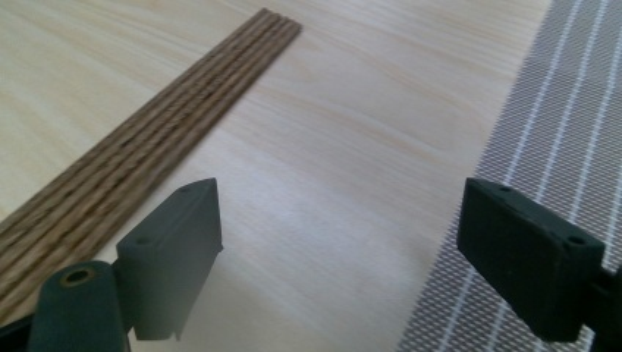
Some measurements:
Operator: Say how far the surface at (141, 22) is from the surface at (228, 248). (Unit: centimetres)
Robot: 15.8
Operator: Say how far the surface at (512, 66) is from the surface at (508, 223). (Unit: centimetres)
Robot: 12.6
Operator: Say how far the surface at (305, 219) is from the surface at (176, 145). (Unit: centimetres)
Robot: 6.8
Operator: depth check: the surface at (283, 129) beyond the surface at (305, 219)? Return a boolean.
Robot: True
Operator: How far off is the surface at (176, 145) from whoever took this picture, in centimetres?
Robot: 14.3
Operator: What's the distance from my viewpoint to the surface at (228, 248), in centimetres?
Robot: 12.1
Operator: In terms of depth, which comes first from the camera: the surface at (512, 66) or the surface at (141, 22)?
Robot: surface at (512, 66)
